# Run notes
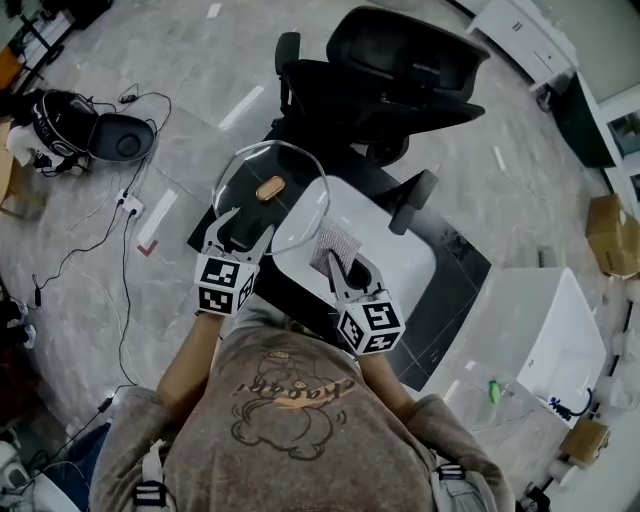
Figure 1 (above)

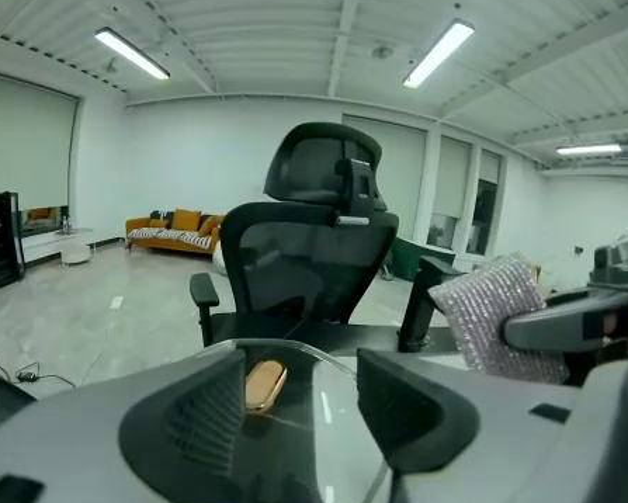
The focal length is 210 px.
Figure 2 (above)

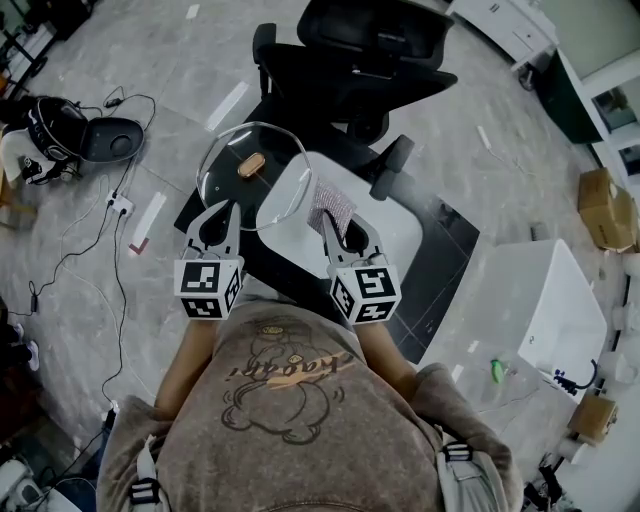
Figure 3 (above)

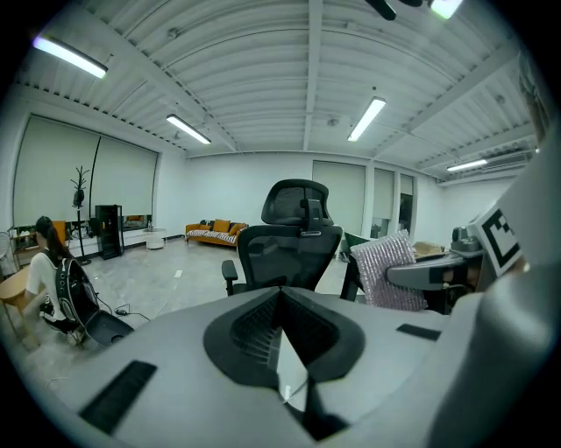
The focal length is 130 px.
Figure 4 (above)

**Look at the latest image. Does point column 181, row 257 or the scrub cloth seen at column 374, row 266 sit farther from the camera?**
Point column 181, row 257.

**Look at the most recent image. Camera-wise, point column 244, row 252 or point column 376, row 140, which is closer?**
Point column 244, row 252.

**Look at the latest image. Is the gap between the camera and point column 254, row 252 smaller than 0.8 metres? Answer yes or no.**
Yes.

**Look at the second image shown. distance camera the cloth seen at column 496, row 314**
0.13 metres.

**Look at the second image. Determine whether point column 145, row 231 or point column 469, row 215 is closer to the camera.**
Point column 145, row 231.

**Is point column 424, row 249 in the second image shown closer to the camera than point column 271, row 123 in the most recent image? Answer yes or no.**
No.

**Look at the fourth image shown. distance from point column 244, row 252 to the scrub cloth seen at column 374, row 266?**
0.41 metres.

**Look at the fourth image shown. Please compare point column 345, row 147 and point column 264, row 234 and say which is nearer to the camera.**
Point column 264, row 234.

